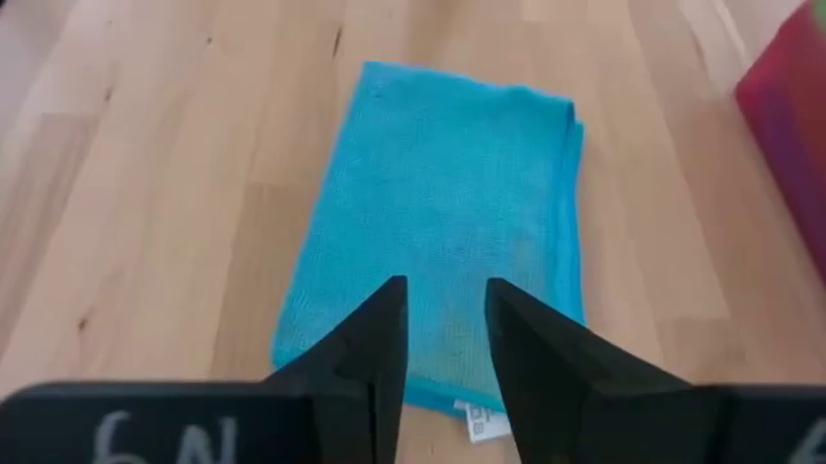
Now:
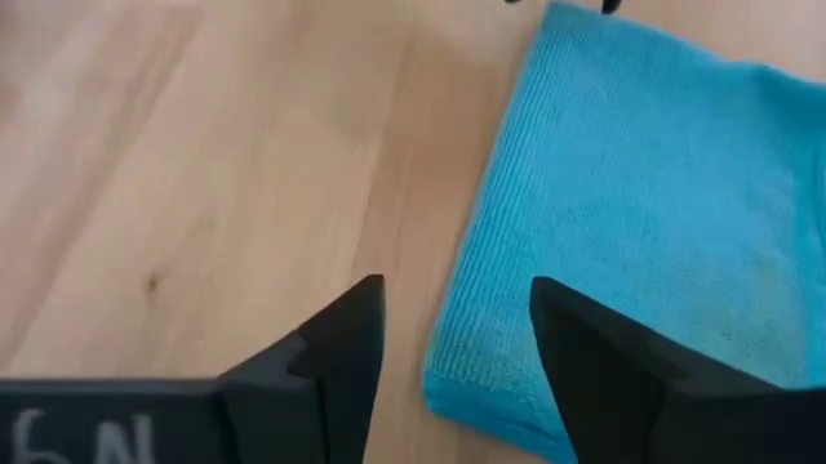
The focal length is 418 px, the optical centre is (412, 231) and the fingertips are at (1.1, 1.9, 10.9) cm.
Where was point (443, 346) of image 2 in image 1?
[283, 330]
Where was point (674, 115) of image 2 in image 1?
[454, 135]
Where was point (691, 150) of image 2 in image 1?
[468, 159]
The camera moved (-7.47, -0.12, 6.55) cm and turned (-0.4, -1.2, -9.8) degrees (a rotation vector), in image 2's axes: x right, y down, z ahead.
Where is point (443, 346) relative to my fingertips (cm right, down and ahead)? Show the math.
In image 1: (283, 330)
Lens distortion: small
Corrected for the turn = (283, 330) rotated by (0.4, 1.2, 9.8) degrees = (278, 304)
Disparity in x = 278 - 443 = -165 px
Pixels from centre = 278 - 412 = -134 px
Depth = (focal length * move right - pixels from centre * move ahead) / disparity = (418 * (-7.47) - (-134) * 6.55) / (-165) = (-3122.46 - (-877.7)) / (-165) = -2244.76 / (-165) = 13.6 cm
Right of the camera = (x - centre x) * depth / focal length = (443 - 412) * 13.6 / 418 = 1.0 cm
Down from the camera = (y - centre y) * depth / focal length = (346 - 231) * 13.6 / 418 = 3.7 cm
Offset = (right, down, depth) - fingertips = (1.0, 3.7, 13.6) - (1.1, 1.9, 10.9) = (-0.1, 1.8, 2.7) cm
Between the fingers? no
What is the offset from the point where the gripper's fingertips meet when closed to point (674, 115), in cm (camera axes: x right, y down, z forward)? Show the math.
In image 1: (454, 135)
Lens distortion: small
Corrected for the turn = (454, 135) rotated by (0.4, 1.2, 9.8) degrees = (479, 141)
Disparity in x = 479 - 674 = -195 px
Pixels from centre = 479 - 412 = 67 px
Depth = (focal length * move right - pixels from centre * move ahead) / disparity = (418 * (-7.47) - 67 * 6.55) / (-195) = (-3122.46 - 438.85) / (-195) = -3561.31 / (-195) = 18.3 cm
Right of the camera ≈ 11.6 cm
Down from the camera ≈ -5.2 cm
Offset = (right, down, depth) - fingertips = (11.6, -5.2, 18.3) - (1.1, 1.9, 10.9) = (10.5, -7.1, 7.4) cm
Between the fingers? no
